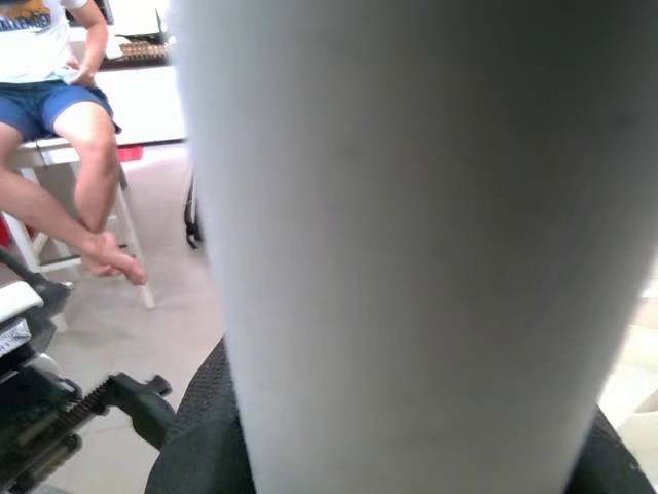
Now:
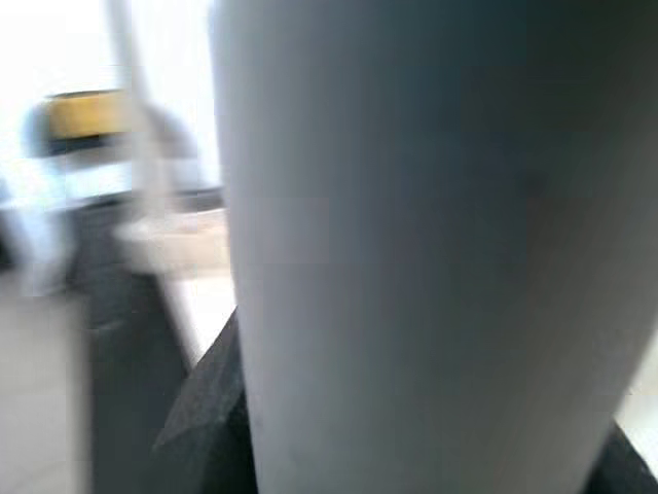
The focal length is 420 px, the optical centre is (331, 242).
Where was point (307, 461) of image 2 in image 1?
out of view
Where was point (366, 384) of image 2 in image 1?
out of view
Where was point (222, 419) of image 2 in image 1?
on the gripper
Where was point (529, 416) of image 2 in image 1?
out of view
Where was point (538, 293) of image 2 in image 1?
out of view
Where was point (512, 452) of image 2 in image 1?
out of view
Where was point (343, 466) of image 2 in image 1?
out of view
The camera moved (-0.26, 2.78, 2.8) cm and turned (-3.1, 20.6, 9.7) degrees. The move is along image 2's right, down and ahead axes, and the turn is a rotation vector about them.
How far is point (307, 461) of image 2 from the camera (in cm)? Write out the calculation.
Same point in image 1: out of view, so can't triangulate
Estimated depth ≈ 6.1 cm
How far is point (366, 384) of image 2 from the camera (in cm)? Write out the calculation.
Same point in image 1: out of view, so can't triangulate
Estimated depth ≈ 5.1 cm
